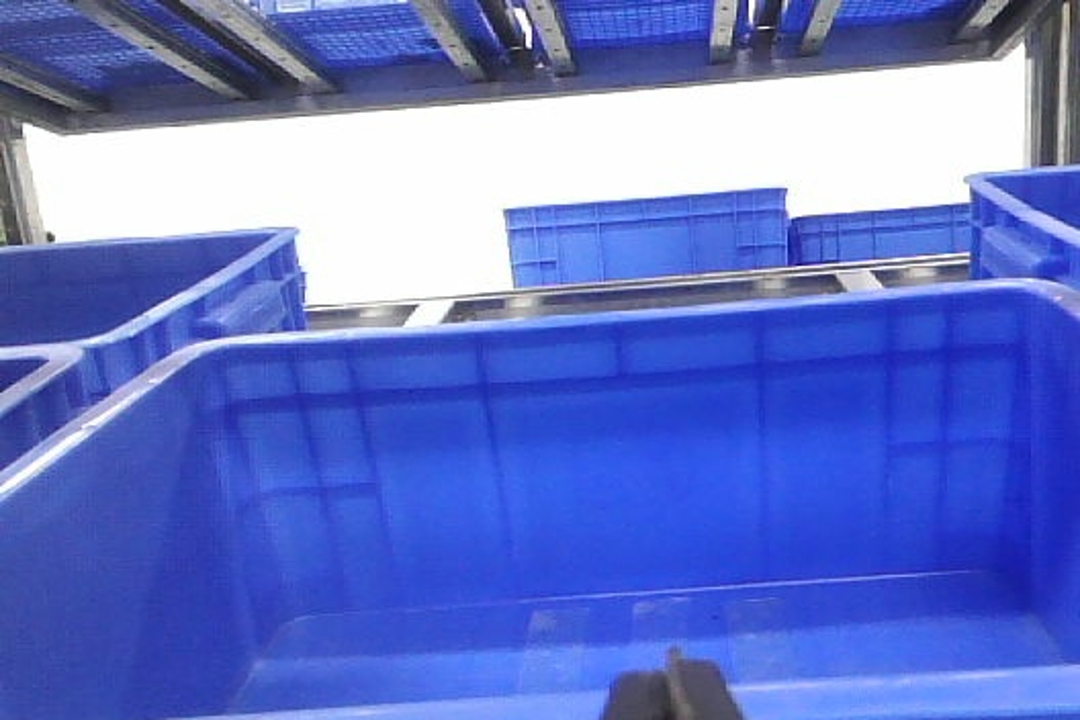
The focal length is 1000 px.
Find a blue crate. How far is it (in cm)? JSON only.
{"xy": [729, 230], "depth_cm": 156.1}
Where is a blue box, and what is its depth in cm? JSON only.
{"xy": [334, 583], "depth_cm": 55.3}
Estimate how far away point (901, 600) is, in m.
0.54
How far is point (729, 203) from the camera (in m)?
1.56
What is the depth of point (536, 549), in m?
0.54
